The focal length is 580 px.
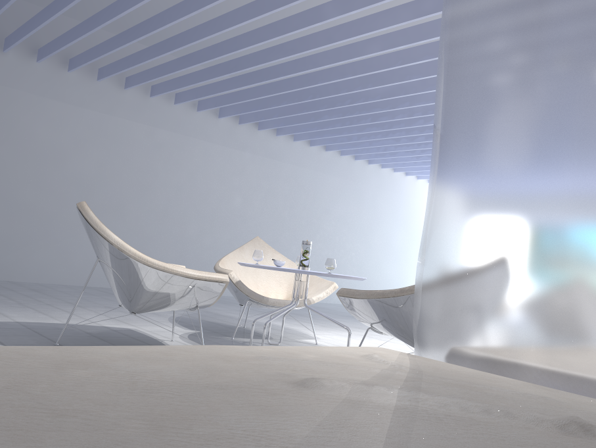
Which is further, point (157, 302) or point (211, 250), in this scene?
point (211, 250)

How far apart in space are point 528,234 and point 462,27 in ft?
1.83

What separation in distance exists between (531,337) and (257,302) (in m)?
2.98

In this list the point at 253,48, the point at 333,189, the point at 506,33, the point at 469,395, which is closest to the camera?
the point at 469,395

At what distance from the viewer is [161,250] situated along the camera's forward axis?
7605 mm

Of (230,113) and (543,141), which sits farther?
(230,113)

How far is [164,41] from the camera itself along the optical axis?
18.9 feet

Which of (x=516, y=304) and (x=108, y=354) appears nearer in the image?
(x=108, y=354)

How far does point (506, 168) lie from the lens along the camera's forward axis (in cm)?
134

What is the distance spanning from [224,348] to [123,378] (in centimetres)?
32

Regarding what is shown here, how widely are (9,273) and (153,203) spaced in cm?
191

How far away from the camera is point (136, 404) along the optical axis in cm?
59

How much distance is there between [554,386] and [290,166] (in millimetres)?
7949

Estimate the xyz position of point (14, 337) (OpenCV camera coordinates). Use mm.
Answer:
(-1506, 599, 3065)

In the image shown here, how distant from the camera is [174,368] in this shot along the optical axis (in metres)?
0.78

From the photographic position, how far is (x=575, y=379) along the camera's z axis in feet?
3.87

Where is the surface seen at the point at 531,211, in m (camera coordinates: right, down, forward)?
(0.51, -0.03, 1.27)

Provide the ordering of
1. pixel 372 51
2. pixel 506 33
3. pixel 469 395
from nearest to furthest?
pixel 469 395
pixel 506 33
pixel 372 51

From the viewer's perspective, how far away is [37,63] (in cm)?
653

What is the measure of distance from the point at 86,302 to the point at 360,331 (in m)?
2.57

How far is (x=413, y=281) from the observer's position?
1114cm

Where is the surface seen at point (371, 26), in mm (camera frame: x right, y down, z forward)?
(581, -1557, 4637)

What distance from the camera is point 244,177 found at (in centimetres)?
845
